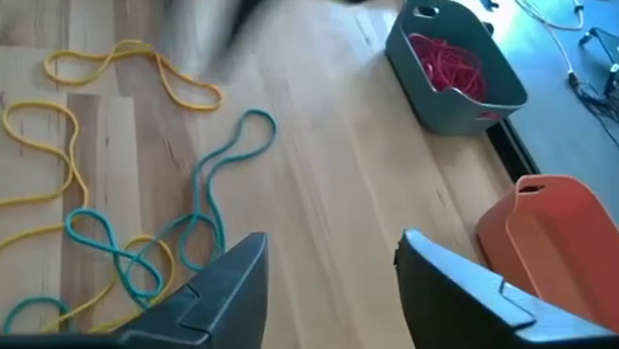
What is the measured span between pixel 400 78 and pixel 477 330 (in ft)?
1.30

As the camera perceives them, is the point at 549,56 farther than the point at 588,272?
Yes

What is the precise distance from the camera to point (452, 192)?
0.38 metres

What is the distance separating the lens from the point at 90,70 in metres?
0.29

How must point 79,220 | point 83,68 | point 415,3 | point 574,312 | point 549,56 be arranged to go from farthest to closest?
point 549,56
point 415,3
point 574,312
point 83,68
point 79,220

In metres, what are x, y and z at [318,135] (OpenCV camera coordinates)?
(0.007, -0.033, 0.351)

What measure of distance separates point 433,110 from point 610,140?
270.0cm

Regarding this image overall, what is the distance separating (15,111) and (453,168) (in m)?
0.36

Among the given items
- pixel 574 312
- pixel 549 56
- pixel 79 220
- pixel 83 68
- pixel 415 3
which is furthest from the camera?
pixel 549 56

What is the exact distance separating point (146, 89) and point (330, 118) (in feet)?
0.51

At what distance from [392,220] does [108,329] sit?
0.22 metres

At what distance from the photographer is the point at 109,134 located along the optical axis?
10.76 inches

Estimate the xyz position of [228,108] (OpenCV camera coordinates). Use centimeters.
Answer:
(-6.6, -5.4, 32.7)

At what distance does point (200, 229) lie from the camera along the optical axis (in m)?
0.26

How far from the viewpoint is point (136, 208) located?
0.25 meters

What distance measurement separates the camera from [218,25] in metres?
0.38

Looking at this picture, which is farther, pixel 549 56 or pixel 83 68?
pixel 549 56

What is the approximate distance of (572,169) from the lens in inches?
84.10

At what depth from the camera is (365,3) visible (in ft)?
1.65

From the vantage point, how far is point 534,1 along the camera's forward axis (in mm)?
3181

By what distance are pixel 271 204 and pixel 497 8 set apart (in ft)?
10.35

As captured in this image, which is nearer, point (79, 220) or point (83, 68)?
point (79, 220)

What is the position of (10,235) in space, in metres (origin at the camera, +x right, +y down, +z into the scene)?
(-0.165, 0.034, 0.217)
